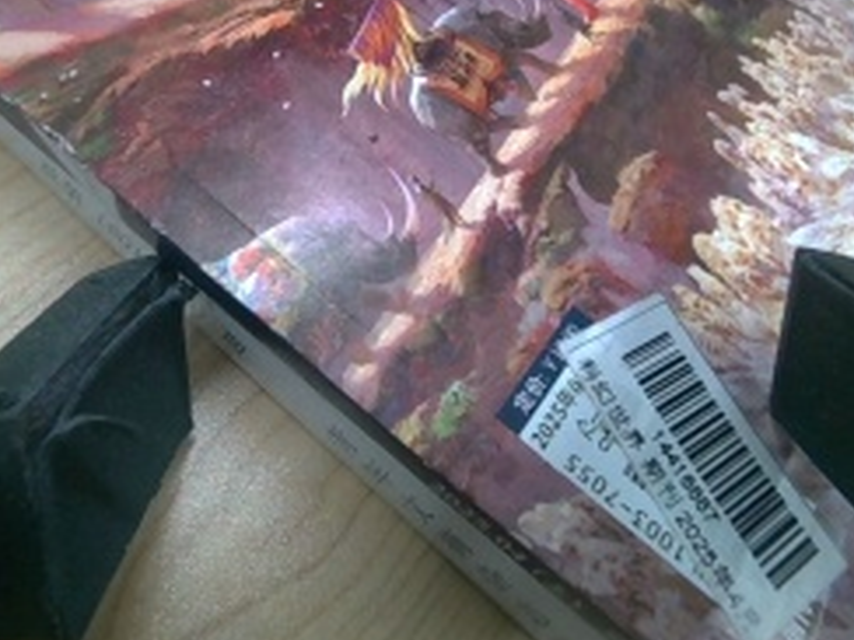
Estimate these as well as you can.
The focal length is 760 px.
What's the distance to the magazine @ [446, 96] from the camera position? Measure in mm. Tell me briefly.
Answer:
From the viewpoint of this photo, the magazine @ [446, 96] is 101 millimetres away.
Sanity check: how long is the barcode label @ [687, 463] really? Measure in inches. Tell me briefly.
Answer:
The length of the barcode label @ [687, 463] is about 1.5 inches.
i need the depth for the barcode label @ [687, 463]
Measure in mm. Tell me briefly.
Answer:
In camera coordinates, the barcode label @ [687, 463] has a depth of 87 millimetres.
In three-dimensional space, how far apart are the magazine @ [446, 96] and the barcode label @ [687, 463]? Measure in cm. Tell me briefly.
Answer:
The barcode label @ [687, 463] lies at a distance from the magazine @ [446, 96] of about 5.4 centimetres.
